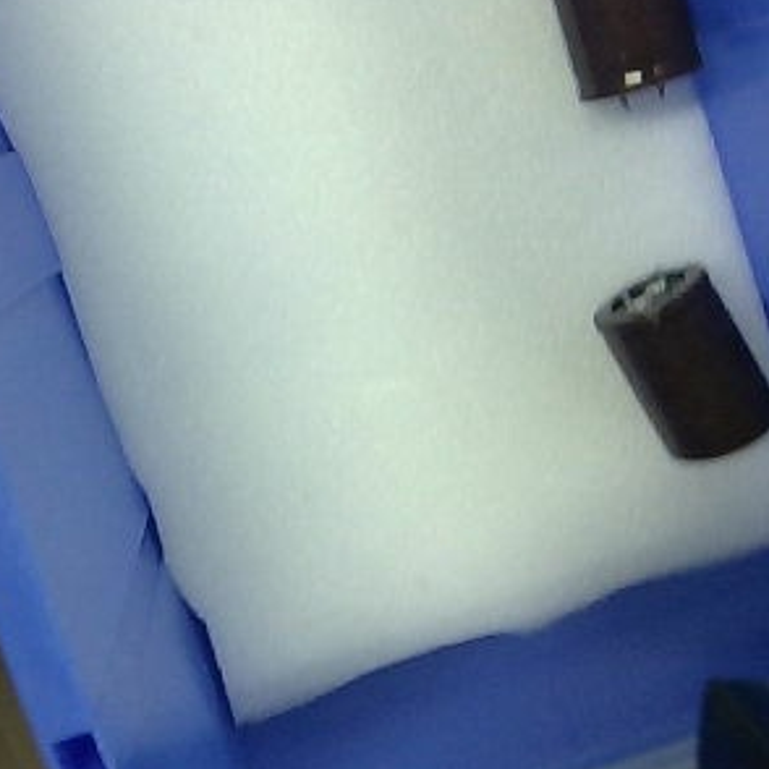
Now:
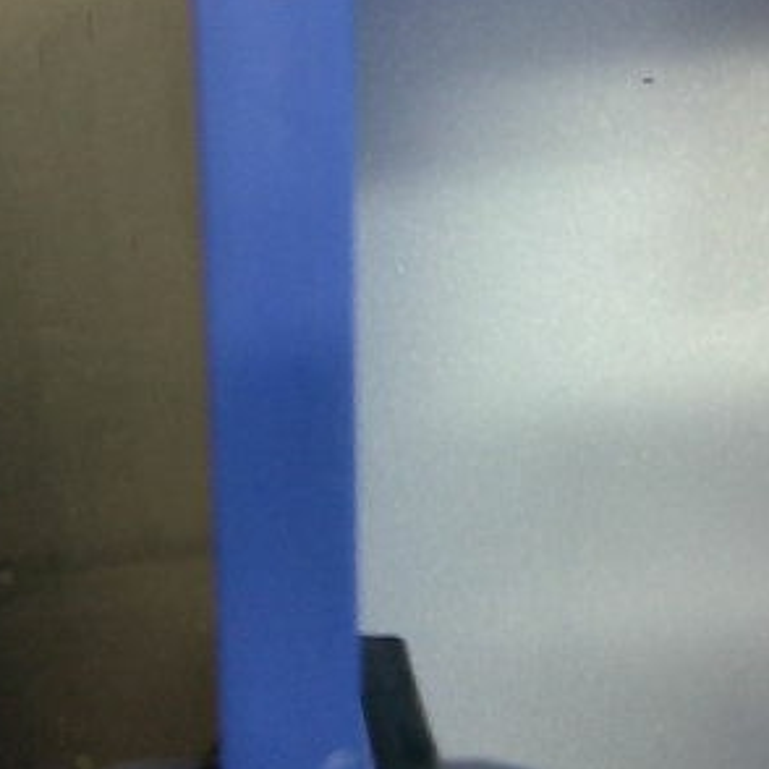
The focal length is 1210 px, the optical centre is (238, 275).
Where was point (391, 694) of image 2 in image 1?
on the gripper
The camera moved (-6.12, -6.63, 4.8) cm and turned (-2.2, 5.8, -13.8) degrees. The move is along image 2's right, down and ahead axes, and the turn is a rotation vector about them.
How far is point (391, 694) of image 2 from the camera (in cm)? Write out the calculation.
Same point in image 1: it moves with the camera, so can't triangulate
Depth ≈ 13.9 cm
